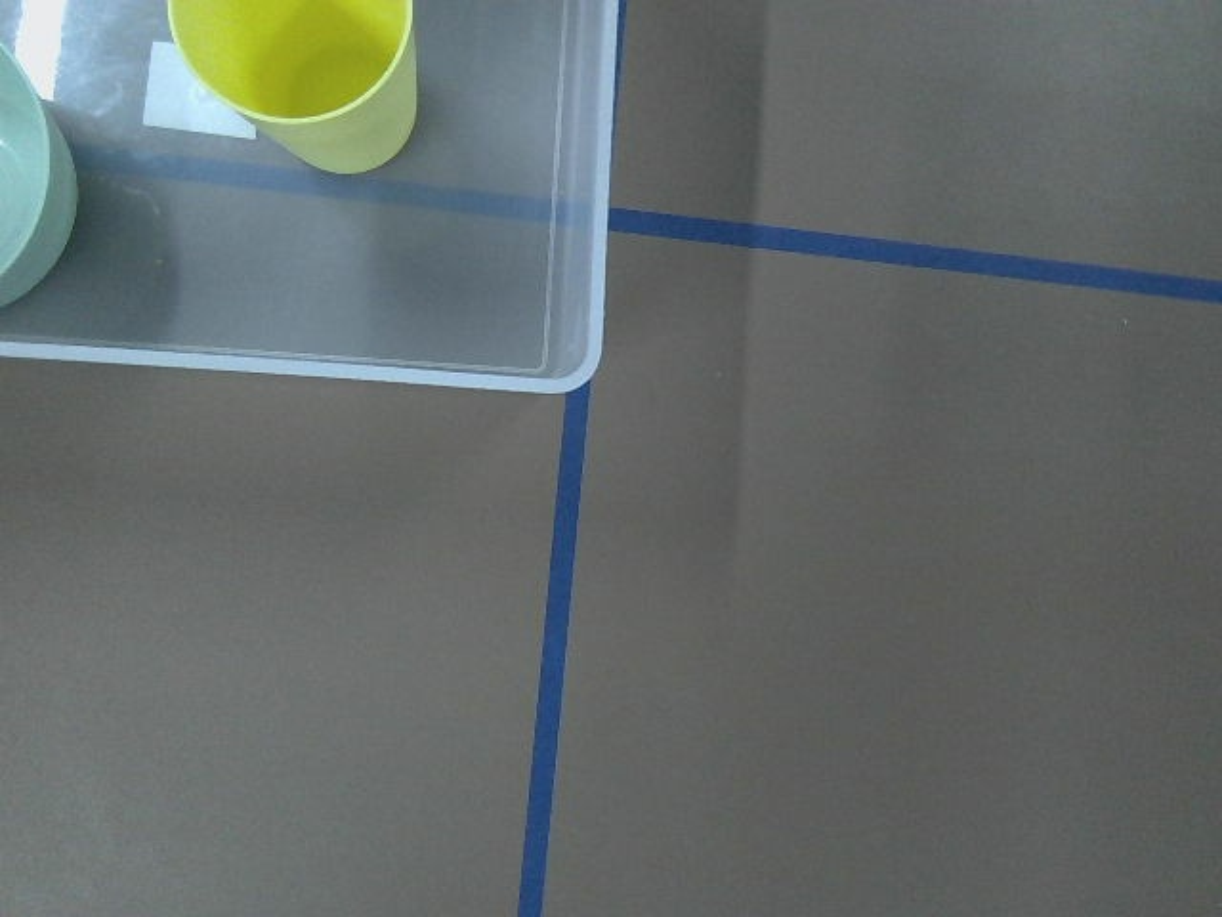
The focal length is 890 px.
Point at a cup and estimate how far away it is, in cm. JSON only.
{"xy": [319, 71], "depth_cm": 36.3}
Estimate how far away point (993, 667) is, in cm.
39.1
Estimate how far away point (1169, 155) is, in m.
0.402
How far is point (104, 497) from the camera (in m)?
0.355
